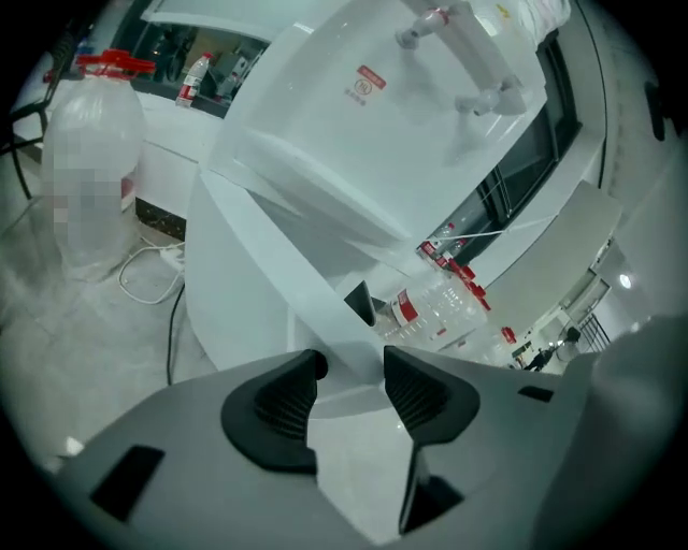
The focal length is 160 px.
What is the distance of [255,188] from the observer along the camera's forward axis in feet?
0.491

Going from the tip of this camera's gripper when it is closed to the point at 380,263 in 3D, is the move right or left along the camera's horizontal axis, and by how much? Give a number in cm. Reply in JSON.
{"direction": "right", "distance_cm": 5.7}

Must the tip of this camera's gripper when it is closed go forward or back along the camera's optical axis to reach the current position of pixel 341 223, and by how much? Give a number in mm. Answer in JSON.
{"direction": "forward", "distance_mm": 75}

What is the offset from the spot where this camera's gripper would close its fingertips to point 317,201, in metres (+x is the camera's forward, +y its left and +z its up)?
(0.048, 0.037, 0.127)

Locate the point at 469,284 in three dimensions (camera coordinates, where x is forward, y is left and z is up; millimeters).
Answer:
(565, -499, -47)

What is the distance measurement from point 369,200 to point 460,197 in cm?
13.7

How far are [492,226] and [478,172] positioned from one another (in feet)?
4.298

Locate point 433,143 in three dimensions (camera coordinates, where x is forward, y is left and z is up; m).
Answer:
(0.165, -0.116, 0.171)

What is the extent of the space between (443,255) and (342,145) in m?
0.809

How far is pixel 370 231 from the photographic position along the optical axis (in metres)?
0.194

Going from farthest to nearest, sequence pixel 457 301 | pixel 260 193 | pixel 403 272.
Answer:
pixel 403 272
pixel 457 301
pixel 260 193

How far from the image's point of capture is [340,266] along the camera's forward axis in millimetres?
317

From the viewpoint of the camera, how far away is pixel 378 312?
779mm

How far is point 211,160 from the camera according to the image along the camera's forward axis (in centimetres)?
12.2

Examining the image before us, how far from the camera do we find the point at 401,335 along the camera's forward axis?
2.286 feet

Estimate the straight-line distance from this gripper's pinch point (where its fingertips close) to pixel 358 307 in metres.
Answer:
0.463

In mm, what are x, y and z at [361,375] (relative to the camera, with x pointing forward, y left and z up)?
(96, -10, -68)

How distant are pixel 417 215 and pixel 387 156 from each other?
94mm

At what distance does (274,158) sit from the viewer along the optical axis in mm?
126

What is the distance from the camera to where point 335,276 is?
0.328 m

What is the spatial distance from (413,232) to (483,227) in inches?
53.42

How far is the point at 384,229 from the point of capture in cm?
19.2

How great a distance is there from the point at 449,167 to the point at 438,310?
57.4 cm

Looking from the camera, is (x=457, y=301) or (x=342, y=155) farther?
(x=457, y=301)

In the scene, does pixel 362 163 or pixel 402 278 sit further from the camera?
pixel 402 278

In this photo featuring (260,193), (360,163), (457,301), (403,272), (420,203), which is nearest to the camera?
(260,193)

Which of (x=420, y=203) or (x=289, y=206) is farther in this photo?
(x=420, y=203)
